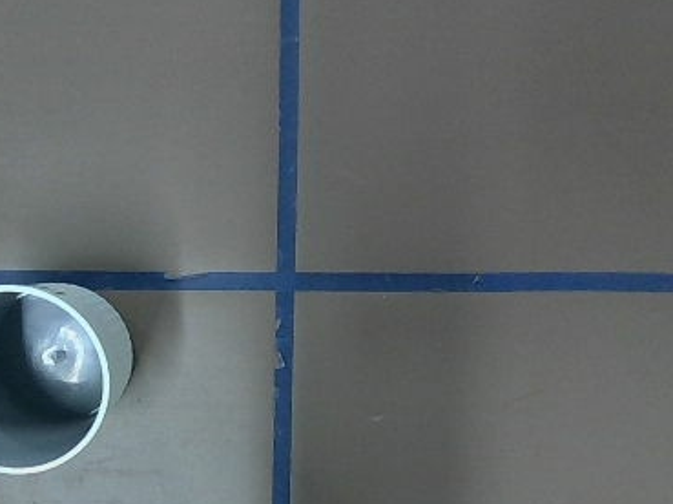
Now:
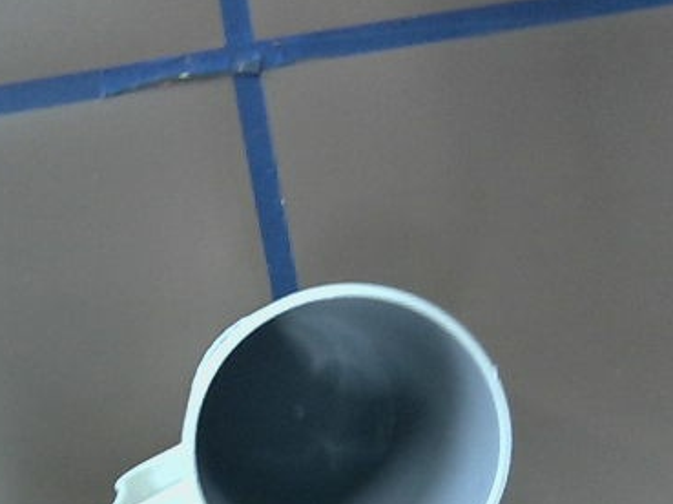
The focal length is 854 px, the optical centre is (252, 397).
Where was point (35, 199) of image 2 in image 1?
out of view
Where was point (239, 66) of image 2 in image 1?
out of view
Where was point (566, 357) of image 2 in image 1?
out of view
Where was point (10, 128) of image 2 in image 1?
out of view
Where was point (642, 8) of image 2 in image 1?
out of view
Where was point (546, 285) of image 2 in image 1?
out of view
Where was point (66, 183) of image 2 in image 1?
out of view
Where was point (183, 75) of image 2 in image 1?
out of view
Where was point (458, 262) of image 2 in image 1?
out of view
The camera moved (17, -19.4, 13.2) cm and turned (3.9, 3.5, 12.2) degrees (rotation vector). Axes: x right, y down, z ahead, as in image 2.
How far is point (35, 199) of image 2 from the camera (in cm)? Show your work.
Match in image 1: out of view, so can't triangulate
Depth ≈ 30.0 cm
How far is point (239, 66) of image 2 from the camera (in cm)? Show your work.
Match in image 1: out of view, so can't triangulate
Depth ≈ 30.1 cm
